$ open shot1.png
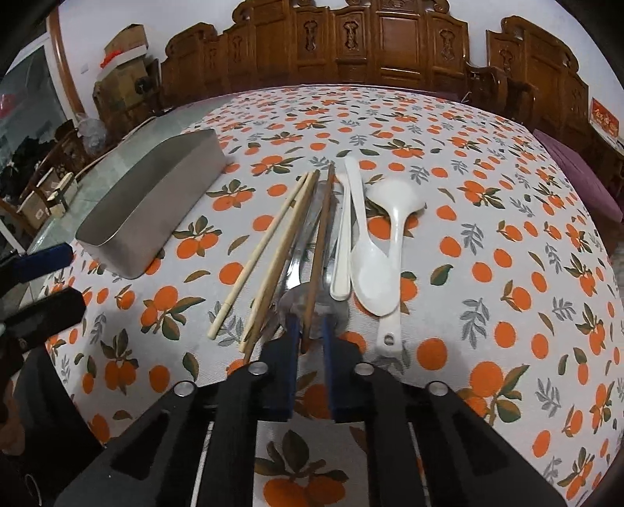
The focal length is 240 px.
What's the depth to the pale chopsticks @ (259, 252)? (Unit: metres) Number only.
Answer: 0.189
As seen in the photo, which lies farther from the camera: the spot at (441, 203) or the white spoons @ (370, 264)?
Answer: spot at (441, 203)
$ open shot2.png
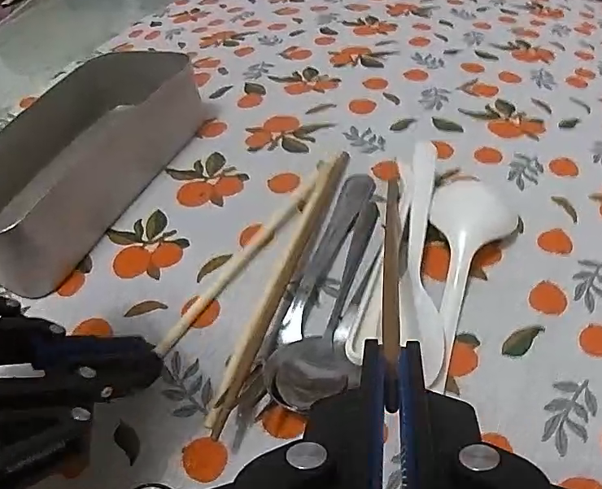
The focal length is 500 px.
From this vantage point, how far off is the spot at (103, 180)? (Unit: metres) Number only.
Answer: 0.299
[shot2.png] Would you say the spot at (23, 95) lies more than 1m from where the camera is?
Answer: No
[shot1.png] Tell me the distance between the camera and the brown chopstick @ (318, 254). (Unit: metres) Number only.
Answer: 0.170
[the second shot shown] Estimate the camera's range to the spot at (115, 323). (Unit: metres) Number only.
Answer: 0.258
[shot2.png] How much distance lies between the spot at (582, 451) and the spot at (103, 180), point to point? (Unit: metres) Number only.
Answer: 0.299
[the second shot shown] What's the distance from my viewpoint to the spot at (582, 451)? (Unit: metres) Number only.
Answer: 0.172
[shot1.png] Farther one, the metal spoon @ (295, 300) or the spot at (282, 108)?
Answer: spot at (282, 108)
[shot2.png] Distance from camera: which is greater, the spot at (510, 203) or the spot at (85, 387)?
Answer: spot at (510, 203)
